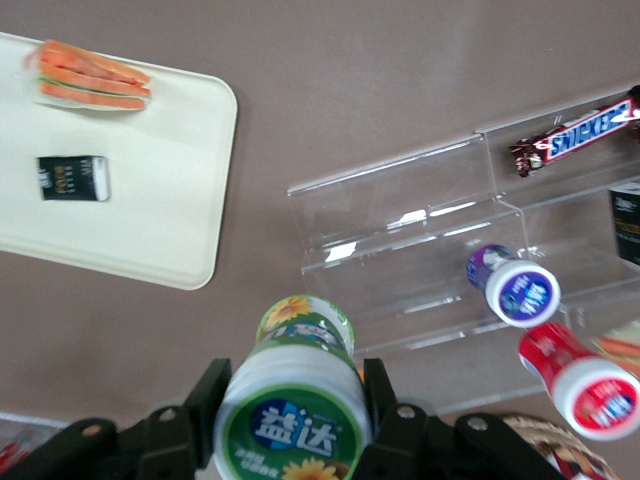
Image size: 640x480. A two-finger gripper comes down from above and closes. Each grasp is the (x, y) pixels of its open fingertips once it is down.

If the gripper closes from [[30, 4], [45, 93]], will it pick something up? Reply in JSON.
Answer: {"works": false, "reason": "finger_hits_object"}

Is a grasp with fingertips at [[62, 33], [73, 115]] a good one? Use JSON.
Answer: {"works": true}

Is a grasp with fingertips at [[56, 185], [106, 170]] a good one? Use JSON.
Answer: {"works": false, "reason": "finger_hits_object"}

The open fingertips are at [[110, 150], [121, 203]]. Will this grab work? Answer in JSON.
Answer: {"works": false, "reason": "slips"}

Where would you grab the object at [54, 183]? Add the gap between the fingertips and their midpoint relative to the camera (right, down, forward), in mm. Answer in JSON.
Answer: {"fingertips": [[75, 148], [83, 206]], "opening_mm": 73, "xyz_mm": [-308, -79, 481]}

